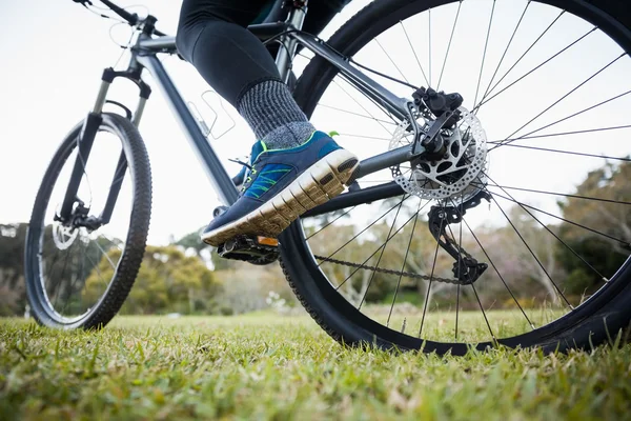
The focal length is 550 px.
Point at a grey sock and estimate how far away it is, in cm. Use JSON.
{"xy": [275, 116], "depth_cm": 90.5}
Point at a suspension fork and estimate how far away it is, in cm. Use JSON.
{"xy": [88, 143], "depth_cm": 152.1}
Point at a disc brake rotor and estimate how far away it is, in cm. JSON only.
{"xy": [447, 166], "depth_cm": 95.6}
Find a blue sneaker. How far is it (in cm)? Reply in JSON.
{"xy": [284, 188], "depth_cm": 85.5}
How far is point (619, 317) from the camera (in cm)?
82.2
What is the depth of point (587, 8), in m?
0.89
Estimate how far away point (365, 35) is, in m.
1.05
